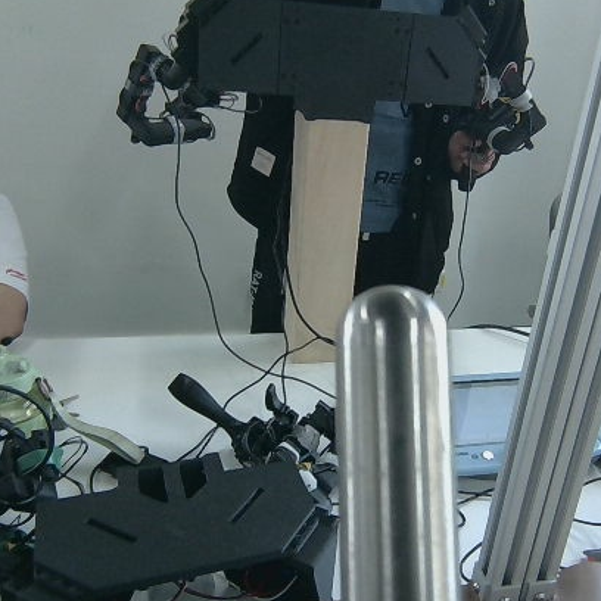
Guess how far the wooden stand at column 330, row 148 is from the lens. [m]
~1.008m.

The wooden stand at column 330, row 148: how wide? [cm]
~10.6cm.

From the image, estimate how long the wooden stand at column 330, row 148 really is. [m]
~0.340m.

